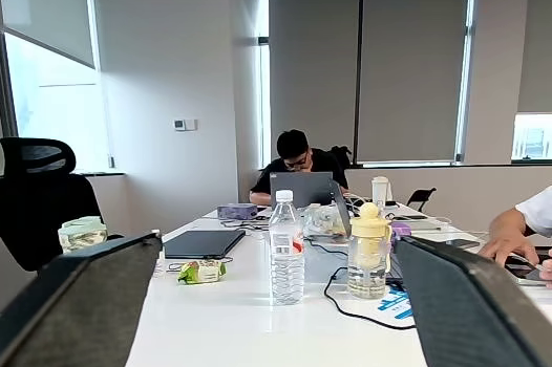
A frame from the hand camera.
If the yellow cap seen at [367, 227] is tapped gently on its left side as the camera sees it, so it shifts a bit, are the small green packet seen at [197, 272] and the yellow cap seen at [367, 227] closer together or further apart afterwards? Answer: further apart
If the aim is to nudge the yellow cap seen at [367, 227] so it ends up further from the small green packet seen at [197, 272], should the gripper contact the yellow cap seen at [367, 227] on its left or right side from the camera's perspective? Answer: left
